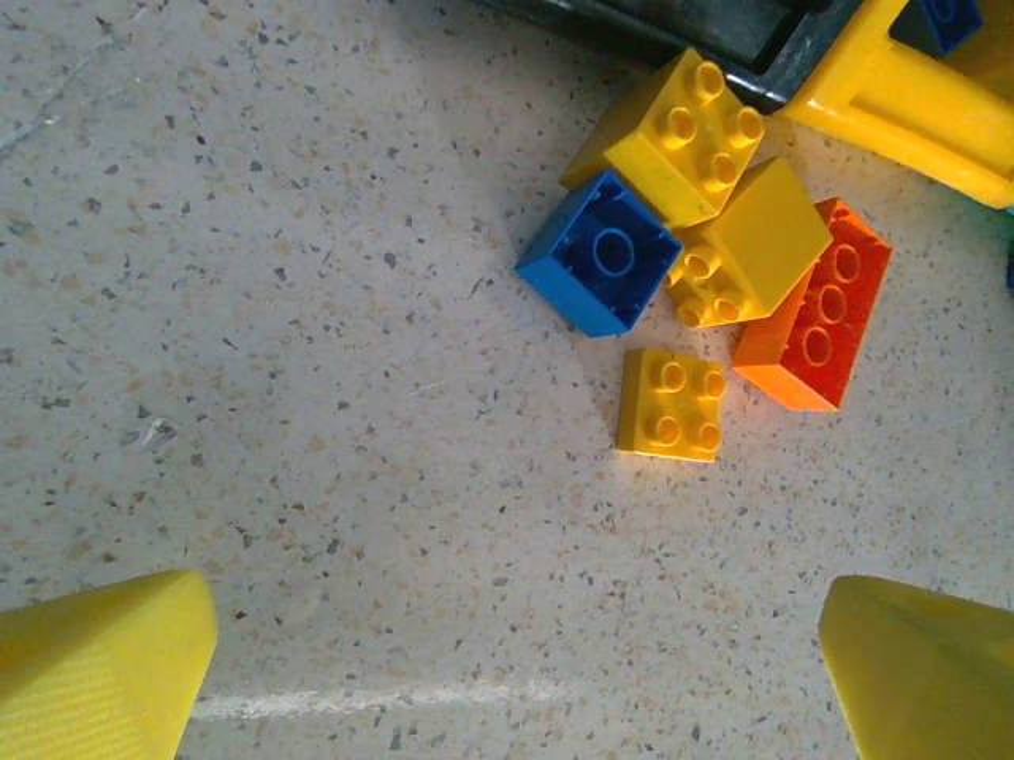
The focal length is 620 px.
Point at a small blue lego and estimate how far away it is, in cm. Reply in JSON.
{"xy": [599, 257], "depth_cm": 17.2}
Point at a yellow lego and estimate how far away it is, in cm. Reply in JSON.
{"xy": [682, 138], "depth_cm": 14.9}
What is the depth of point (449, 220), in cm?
16.9
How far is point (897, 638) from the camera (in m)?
0.076
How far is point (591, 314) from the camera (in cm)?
16.8
